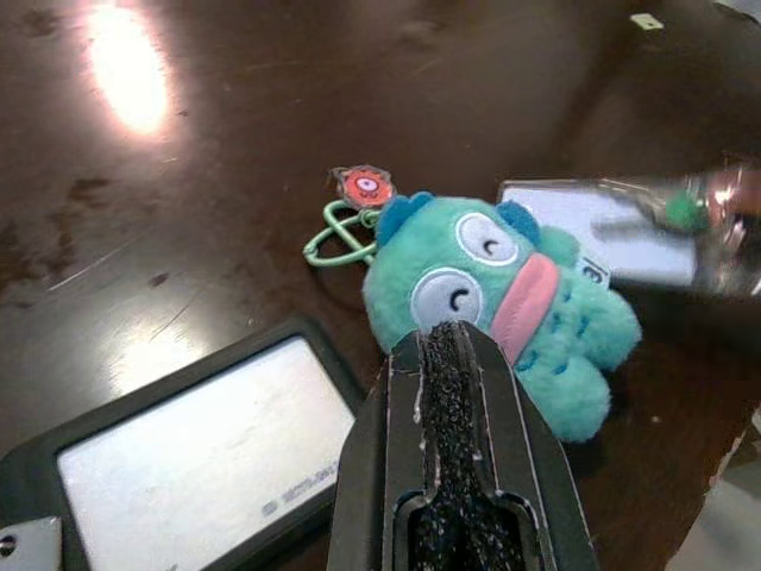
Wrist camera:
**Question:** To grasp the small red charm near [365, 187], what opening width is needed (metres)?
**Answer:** 0.026 m, roughly.

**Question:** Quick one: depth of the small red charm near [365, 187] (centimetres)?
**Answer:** It's about 21.9 cm away.

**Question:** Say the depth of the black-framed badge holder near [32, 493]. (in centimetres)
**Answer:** The black-framed badge holder near [32, 493] sits about 12.7 cm away.

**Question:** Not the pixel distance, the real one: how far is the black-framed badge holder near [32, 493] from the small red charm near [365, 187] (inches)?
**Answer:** Estimated: 6.3 in.

